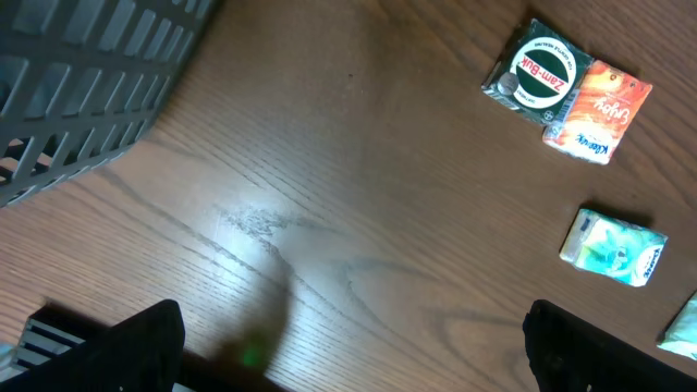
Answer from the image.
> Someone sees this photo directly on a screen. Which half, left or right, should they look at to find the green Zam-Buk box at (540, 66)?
right
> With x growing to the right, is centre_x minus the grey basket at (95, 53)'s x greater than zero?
yes
